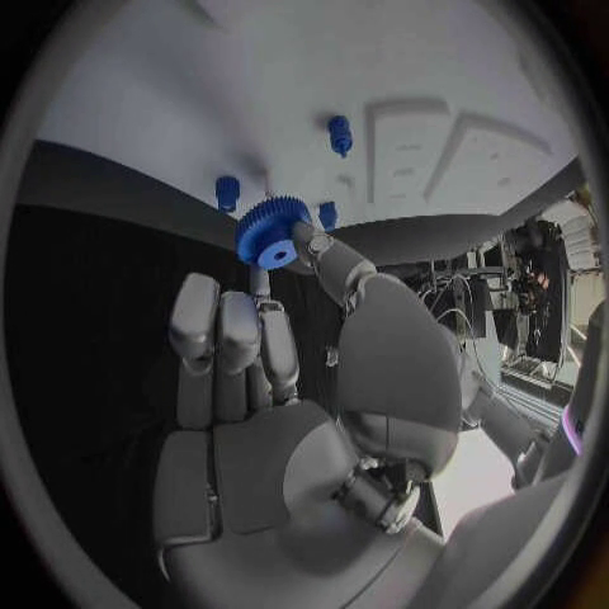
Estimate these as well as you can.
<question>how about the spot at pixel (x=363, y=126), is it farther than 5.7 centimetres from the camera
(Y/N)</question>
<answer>Y</answer>
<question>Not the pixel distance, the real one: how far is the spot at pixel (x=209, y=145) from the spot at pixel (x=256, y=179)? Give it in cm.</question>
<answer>Close to 5.3 centimetres.</answer>
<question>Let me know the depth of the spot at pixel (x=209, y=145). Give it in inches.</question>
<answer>3.5 inches or so.</answer>
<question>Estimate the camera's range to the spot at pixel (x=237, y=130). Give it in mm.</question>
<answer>Its depth is about 85 millimetres.</answer>
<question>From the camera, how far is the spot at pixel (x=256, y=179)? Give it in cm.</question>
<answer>Close to 13.7 centimetres.</answer>
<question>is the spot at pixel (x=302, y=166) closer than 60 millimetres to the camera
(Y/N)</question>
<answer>N</answer>
